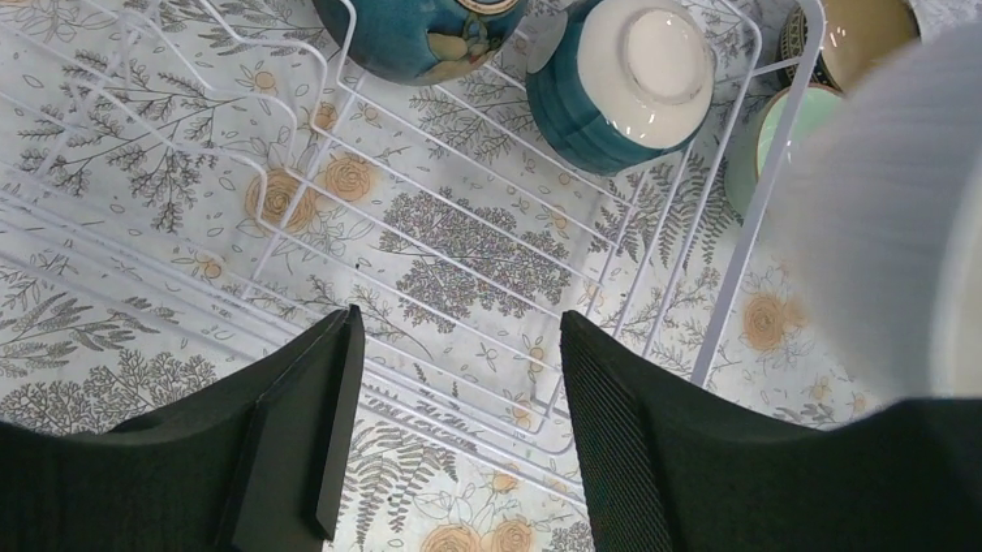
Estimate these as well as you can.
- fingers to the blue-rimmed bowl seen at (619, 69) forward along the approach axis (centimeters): 18
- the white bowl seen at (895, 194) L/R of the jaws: right
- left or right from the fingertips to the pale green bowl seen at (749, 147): right
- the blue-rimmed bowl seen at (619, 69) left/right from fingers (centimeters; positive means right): 8
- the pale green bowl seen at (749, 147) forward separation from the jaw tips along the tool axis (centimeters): 21
